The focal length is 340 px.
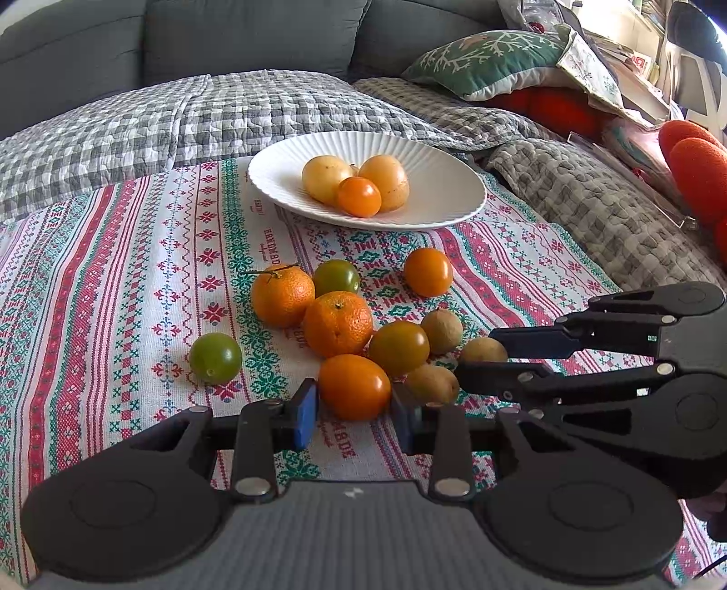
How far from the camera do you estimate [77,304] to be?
0.599 feet

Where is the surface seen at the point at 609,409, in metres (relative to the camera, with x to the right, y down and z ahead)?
(0.085, 0.033, 0.085)

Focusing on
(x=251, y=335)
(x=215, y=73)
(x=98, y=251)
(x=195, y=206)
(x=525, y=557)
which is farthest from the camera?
(x=215, y=73)

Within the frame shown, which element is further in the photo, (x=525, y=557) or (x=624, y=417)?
(x=624, y=417)

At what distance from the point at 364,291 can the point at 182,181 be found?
0.241 m

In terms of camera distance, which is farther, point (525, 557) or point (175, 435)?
point (175, 435)

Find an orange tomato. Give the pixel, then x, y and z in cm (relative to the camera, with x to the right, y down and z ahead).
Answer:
(353,387), at (0.0, 3.3, 14.5)

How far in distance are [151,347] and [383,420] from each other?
0.136 metres

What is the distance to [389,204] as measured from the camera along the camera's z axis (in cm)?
27.5

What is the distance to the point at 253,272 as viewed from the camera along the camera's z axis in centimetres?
22.8

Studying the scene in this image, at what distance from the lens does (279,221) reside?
264 mm

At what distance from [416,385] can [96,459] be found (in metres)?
0.136

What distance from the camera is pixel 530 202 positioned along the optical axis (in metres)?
0.369

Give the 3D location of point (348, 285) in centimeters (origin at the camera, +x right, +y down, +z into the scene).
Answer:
(-0.3, -1.5, 20.5)

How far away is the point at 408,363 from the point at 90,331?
198mm

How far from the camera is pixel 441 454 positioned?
0.075 metres

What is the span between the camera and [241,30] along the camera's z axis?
1.904 feet

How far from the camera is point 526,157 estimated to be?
37.5cm
